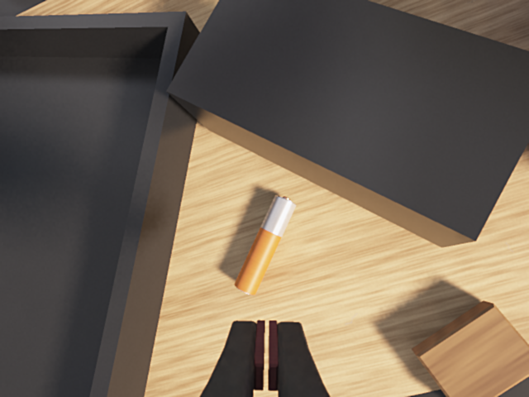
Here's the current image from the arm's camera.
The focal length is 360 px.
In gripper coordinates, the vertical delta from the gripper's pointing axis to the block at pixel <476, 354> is 3 centimeters down.
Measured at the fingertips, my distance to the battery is 6 centimeters.
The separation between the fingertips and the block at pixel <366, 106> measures 8 centimeters.
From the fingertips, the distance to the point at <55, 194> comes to 16 centimeters.
